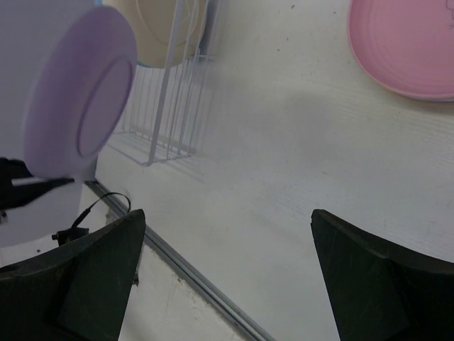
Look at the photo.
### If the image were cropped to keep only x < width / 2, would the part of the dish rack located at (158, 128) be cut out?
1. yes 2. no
2.

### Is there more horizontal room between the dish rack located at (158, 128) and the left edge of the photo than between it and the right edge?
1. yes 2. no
2.

